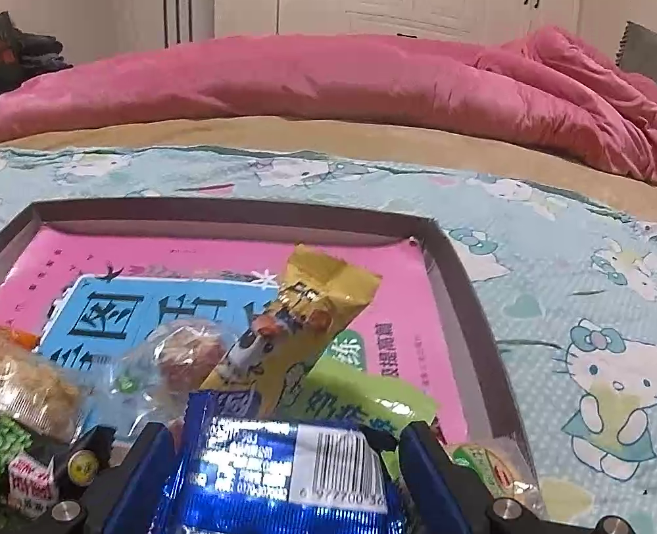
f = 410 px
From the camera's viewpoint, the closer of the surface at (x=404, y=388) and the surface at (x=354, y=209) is the surface at (x=404, y=388).
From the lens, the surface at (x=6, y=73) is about 49.3 inches away.
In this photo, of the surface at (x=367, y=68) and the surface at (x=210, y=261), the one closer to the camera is the surface at (x=210, y=261).
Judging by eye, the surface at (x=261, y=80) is 21.3 inches from the camera.
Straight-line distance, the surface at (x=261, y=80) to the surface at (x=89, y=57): 106.9 inches.
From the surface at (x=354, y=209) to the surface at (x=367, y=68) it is 16.4 inches.
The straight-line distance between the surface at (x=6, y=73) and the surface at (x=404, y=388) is 81.7 inches.
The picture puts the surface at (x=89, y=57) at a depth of 90.3 inches.
